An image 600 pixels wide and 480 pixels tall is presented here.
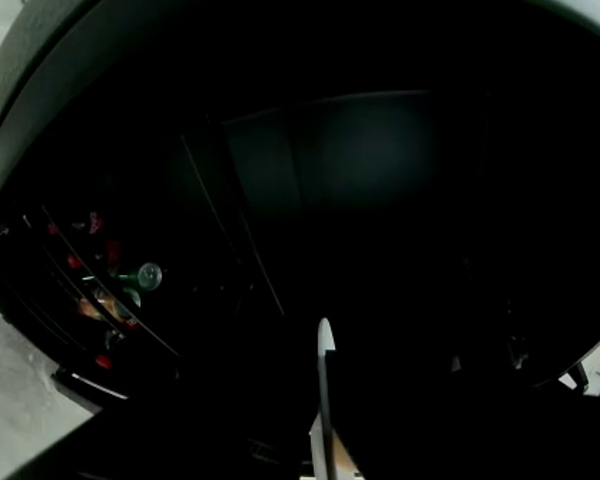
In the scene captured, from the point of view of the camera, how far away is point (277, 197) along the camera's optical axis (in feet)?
1.222

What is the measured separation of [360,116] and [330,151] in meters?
0.068

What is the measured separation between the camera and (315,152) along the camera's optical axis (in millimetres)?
323

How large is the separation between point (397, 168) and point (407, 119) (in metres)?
0.078

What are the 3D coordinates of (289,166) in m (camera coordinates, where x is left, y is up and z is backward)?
(0.017, 0.117, -0.340)

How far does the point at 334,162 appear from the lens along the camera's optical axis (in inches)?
12.93

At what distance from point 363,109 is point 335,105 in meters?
0.039

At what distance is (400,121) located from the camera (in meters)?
0.278

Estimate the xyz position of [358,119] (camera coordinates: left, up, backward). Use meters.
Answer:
(-0.083, 0.177, -0.286)

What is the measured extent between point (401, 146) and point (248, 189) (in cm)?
26.1

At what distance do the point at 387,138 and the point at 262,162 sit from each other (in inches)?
7.79

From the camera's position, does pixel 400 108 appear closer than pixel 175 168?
Yes

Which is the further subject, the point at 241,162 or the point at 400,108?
the point at 241,162

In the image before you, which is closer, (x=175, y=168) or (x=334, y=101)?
(x=334, y=101)

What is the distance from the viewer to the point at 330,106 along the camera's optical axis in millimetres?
282

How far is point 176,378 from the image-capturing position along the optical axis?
280 mm

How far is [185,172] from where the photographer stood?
1.183 feet

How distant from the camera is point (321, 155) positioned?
325mm

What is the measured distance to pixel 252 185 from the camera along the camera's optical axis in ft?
1.193

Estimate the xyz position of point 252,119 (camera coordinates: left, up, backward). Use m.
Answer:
(0.073, 0.180, -0.302)

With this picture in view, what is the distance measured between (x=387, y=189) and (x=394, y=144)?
0.077 meters
